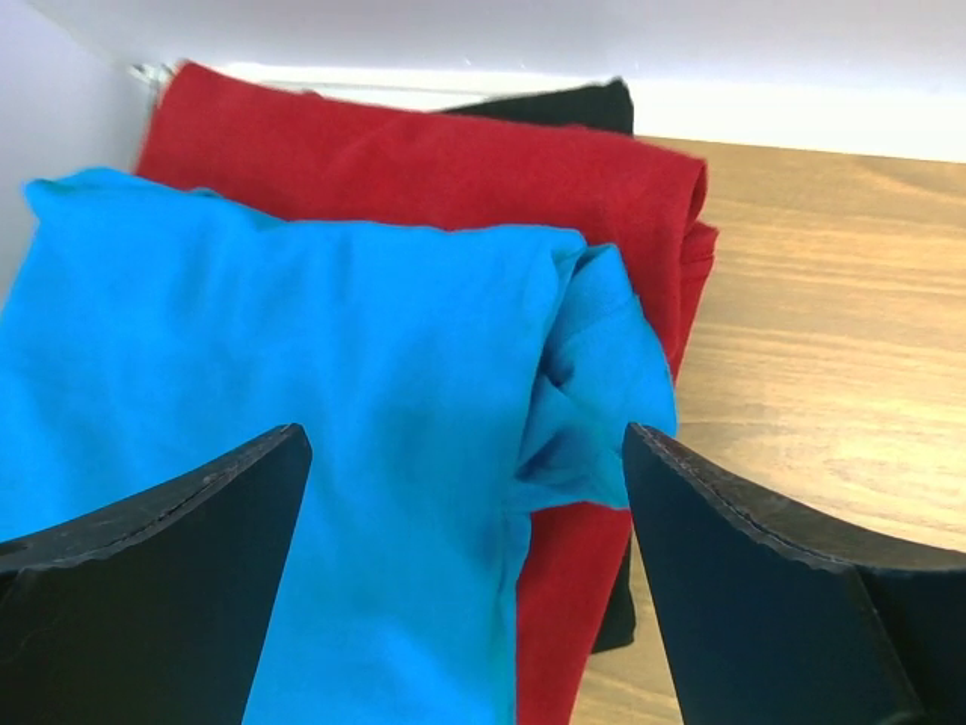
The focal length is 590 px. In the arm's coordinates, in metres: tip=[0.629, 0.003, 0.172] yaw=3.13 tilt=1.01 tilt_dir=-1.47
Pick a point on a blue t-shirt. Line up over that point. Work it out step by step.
Blue t-shirt: pixel (273, 334)
Spot straight below the gripper: (489, 435)
Gap right in the picture ≈ -0.079 m
Gap up in the picture ≈ 0.036 m
Picture right, in the arm's axes = (cos(yaw), sin(yaw)) = (cos(3.13), sin(3.13)) = (-1.000, 0.012)
Picture up, in the arm's axes = (-sin(yaw), cos(yaw)) = (-0.012, -1.000)
Move = gap right × picture right + gap up × picture up = -0.079 × (-1.000, 0.012) + 0.036 × (-0.012, -1.000) = (0.079, -0.037) m
New position = tip + move = (0.629, 0.003) + (0.079, -0.037) = (0.708, -0.034) m
Length of the move = √(0.079² + (-0.037)²) = 0.087 m
Lined up before moving (within 0.02 m)? 0.087 ≥ 0.02, so no
